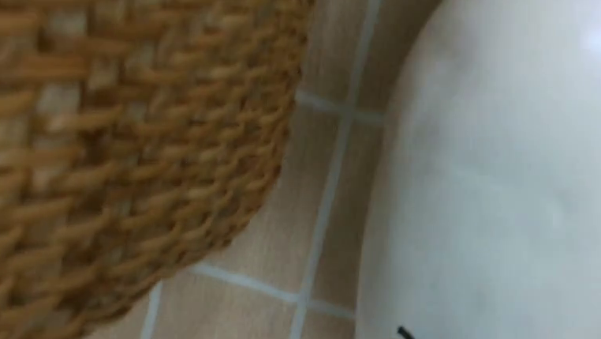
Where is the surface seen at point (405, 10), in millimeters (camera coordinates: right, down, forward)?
(23, -35, 162)

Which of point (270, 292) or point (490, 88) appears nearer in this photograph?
point (490, 88)

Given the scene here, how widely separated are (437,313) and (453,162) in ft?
0.086

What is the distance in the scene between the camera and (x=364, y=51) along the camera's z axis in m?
0.166

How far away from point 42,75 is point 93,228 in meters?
0.025

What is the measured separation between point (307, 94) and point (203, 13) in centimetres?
6.6

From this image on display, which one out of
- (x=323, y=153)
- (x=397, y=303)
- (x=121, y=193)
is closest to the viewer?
(x=121, y=193)

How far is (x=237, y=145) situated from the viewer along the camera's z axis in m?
0.135

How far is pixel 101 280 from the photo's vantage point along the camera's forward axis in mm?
109

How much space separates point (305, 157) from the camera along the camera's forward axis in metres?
0.175

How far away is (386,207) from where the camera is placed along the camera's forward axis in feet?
0.425

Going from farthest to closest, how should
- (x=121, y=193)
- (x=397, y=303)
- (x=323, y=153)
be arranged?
(x=323, y=153), (x=397, y=303), (x=121, y=193)

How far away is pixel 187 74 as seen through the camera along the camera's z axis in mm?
108

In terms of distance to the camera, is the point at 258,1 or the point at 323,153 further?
the point at 323,153

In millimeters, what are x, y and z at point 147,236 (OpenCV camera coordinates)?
(-24, 11, 113)

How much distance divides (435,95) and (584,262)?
37 millimetres

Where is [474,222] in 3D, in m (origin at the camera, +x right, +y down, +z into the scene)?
(0.029, 0.009, 0.115)

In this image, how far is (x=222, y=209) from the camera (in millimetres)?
141

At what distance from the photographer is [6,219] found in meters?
0.083

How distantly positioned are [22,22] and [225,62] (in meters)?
0.045

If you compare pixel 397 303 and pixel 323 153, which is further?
pixel 323 153

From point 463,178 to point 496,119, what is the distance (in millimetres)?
11

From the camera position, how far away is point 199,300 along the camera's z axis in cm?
19.1
